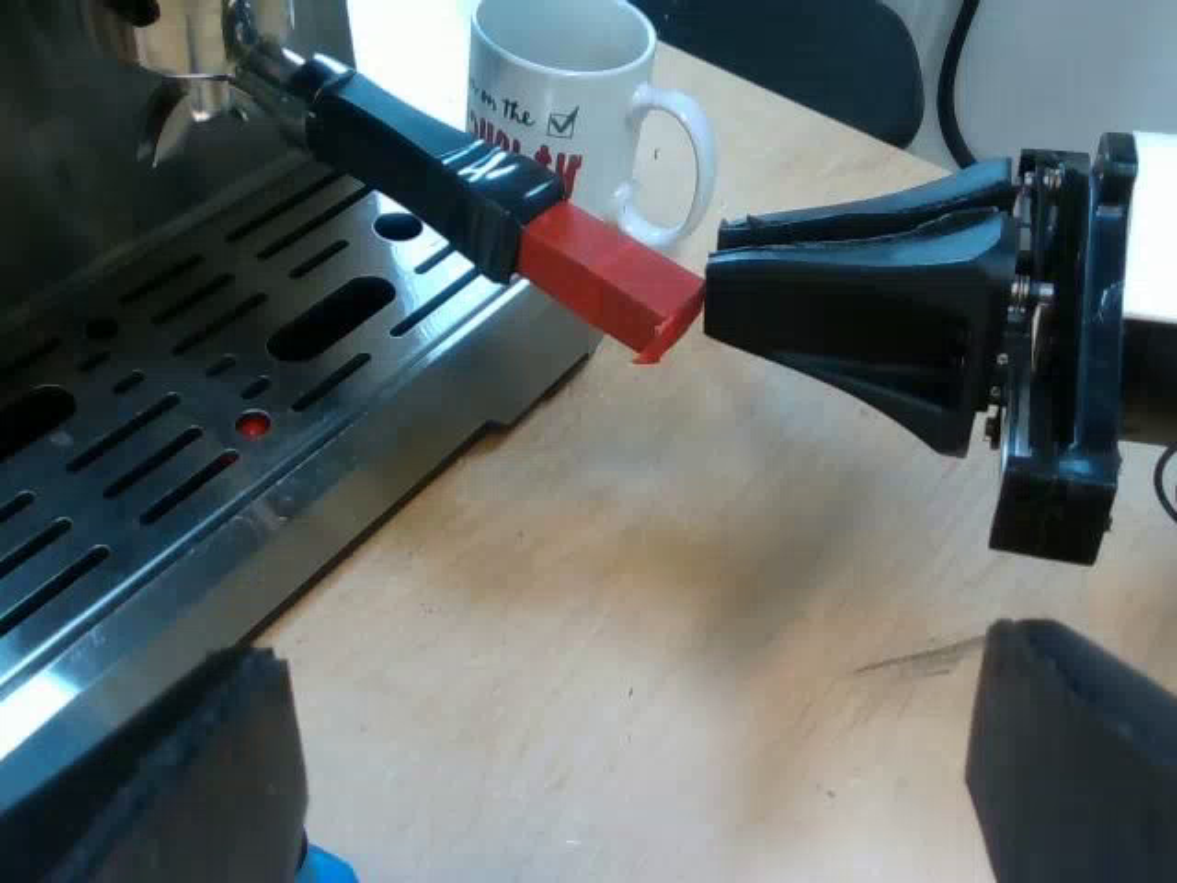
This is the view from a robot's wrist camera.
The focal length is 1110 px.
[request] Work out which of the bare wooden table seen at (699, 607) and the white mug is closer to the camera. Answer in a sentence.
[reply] The nearer one is the bare wooden table.
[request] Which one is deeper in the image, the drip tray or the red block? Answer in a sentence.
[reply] It would be the drip tray.
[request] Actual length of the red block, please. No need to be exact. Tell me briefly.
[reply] Probably 0.05m.
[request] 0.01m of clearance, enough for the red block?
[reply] no
